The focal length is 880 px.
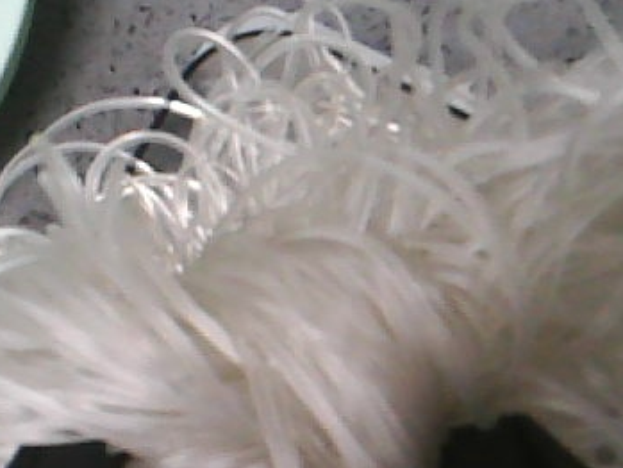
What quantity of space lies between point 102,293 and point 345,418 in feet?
0.12

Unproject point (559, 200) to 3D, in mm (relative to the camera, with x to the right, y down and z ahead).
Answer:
(37, -5, 135)

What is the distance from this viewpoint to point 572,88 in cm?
15.6

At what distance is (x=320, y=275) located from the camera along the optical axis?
0.12 metres

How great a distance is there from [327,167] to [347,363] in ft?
0.12

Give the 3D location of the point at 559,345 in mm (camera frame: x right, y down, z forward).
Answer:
(36, 16, 130)

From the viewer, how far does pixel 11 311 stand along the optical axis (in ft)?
0.40

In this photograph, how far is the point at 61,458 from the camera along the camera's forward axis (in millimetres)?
95

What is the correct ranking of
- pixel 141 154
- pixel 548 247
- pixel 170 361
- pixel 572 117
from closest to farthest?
pixel 170 361
pixel 548 247
pixel 572 117
pixel 141 154

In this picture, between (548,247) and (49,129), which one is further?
(49,129)

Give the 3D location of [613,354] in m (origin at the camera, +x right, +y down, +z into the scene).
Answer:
(0.045, 0.018, 0.135)

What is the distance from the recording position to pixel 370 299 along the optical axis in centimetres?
11.8

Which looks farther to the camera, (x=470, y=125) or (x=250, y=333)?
(x=470, y=125)

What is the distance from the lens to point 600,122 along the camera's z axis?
0.14m

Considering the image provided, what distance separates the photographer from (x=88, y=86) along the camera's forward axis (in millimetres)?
216

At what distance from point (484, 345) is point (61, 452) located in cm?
5.8

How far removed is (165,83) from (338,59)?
0.04 m

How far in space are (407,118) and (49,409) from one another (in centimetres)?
7.5

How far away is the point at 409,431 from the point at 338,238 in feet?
0.09

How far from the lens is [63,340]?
4.52 inches

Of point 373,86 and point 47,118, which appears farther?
point 47,118

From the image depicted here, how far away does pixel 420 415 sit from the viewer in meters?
0.11

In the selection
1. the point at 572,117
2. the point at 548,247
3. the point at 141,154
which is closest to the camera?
the point at 548,247
